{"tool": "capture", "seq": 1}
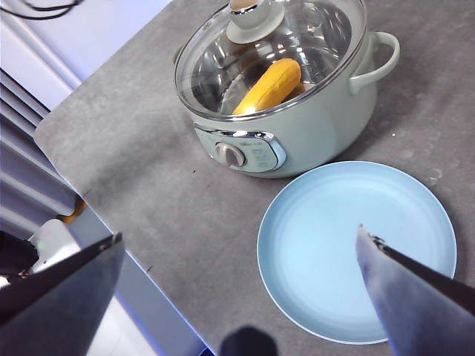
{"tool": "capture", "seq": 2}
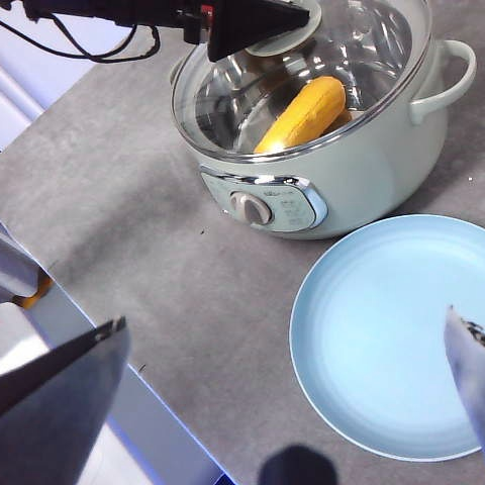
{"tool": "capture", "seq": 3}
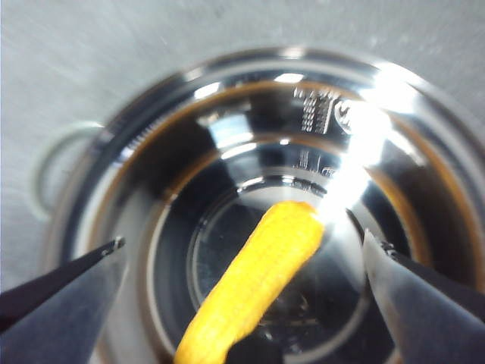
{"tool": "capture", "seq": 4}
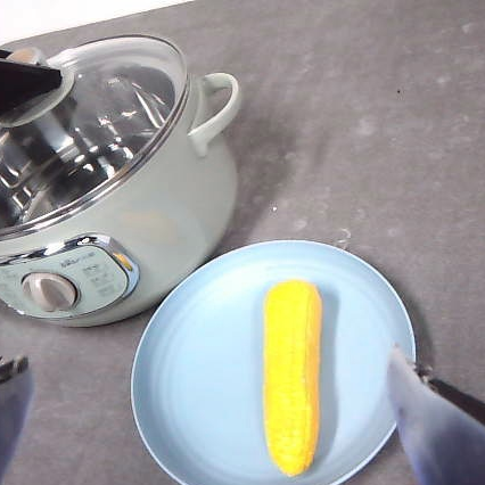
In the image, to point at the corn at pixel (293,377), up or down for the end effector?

down

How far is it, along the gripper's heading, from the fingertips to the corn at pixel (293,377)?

0.160 metres

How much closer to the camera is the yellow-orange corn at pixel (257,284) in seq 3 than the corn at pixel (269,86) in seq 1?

0.232 metres

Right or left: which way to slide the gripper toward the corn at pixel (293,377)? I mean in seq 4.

right

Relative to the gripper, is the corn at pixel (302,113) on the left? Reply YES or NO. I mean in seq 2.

NO

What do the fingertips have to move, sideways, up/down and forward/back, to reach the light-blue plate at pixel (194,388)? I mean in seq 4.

left: 0.013 metres, then down: 0.147 metres, then forward: 0.209 metres

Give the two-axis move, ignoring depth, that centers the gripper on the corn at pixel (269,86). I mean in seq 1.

right: 0.034 metres, then up: 0.025 metres

